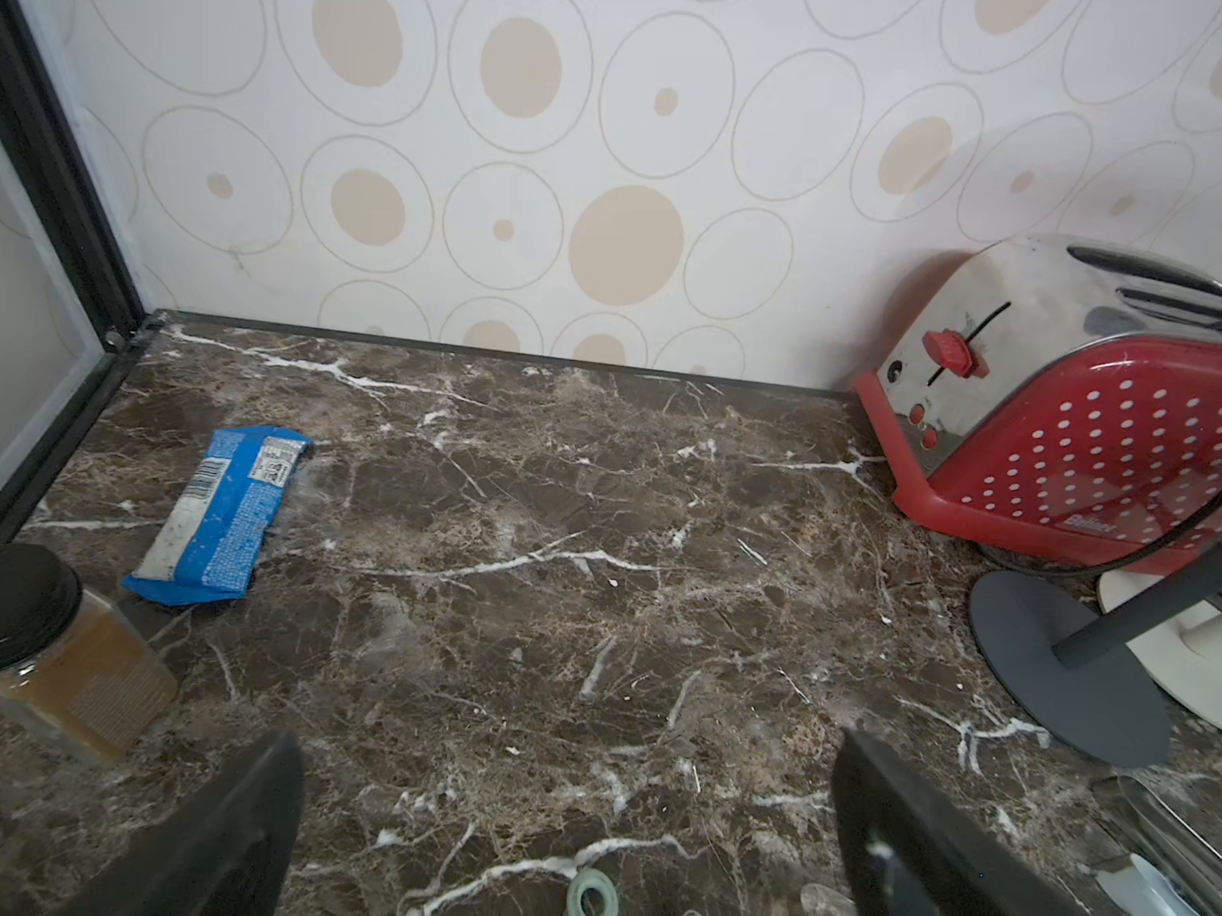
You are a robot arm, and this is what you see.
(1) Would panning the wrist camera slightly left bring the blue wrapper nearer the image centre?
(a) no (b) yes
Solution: b
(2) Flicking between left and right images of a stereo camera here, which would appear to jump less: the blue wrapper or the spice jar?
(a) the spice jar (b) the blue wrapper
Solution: b
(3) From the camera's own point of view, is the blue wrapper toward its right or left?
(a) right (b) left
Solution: b
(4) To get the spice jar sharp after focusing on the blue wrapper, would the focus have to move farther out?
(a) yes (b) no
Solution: b
